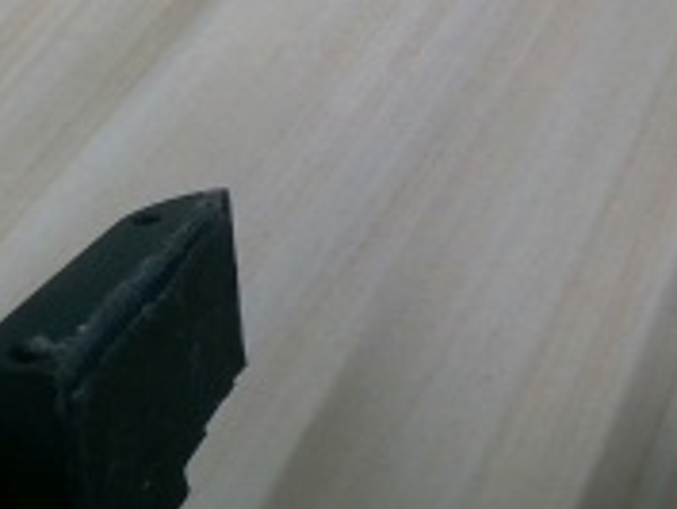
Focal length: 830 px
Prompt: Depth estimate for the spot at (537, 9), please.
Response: The camera is 15.4 centimetres from the spot at (537, 9).

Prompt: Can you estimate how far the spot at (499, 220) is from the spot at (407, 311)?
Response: Around 2.2 centimetres, point to point.

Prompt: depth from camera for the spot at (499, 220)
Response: Its depth is about 13.8 centimetres.

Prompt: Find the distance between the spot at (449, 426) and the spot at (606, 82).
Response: Best guess: 6.9 centimetres.

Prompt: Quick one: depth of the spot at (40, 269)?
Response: Close to 14.1 centimetres.

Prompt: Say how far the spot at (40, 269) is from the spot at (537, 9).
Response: Roughly 9.8 centimetres in a straight line.

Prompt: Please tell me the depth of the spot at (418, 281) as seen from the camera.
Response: That's 13.5 centimetres.

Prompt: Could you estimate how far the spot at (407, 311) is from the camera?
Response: Depth: 13.3 centimetres.

